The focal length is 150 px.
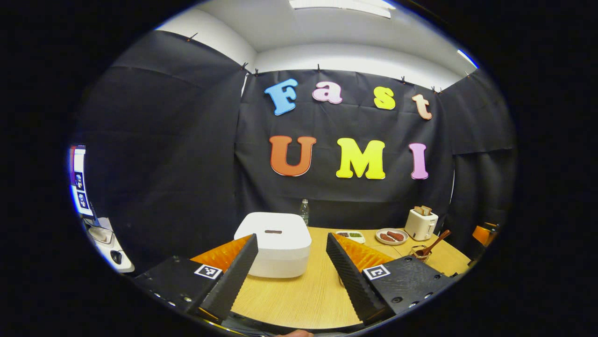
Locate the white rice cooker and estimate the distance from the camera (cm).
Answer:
(274, 248), 33.8 cm

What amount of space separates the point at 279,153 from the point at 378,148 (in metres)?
0.687

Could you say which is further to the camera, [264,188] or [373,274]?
[264,188]

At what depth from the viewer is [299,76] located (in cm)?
98.9

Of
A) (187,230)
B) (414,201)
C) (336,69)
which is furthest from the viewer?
(336,69)

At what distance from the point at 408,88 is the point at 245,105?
1.365 meters

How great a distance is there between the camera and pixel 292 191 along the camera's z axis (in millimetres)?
1001

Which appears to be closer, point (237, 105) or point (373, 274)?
point (373, 274)

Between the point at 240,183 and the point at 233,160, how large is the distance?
19.5cm

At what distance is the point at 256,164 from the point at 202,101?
0.627 metres

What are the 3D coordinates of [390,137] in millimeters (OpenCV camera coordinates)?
(641, -259, 873)

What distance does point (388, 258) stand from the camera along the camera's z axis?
0.077 m

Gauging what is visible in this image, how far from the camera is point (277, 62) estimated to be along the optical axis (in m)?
1.081

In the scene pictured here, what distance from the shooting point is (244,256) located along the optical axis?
0.319ft

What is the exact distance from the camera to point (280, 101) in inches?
40.28

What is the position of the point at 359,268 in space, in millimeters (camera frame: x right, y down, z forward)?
(41, 75, 73)

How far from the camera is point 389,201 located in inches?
33.65

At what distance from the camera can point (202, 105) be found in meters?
0.714
